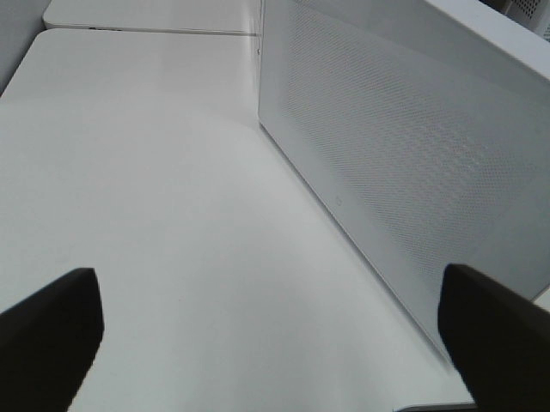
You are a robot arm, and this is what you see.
Tell me which of point (113,274) and point (69,152) sits nearer to the lens.
=> Point (113,274)
Estimate how far from the lens point (450,316) is.
=> 115 mm
Is point (250,61) farther from the camera than point (209,149), or is it the other way around?
=> Point (250,61)
Depth to point (197,109), please.
=> 560 mm
the camera and point (82,102) less than 900 mm apart?
=> Yep
In three-dimensional space, how far apart are point (82,102) and point (250,61)?
=> 242 mm
